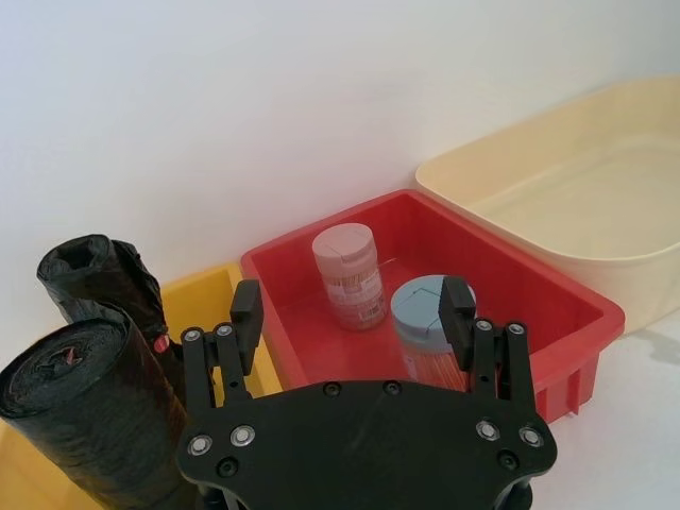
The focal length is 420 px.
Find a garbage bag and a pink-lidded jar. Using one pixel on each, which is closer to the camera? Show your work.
Garbage bag: pixel (81, 420), depth ≈ 13.4 cm
Pink-lidded jar: pixel (349, 275), depth ≈ 33.5 cm
Comparison: 13.4 < 33.5
Answer: garbage bag
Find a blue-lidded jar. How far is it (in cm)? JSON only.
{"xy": [426, 319], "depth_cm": 24.1}
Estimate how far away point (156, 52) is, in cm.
30.9
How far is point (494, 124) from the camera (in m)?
0.479
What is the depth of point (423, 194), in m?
0.410
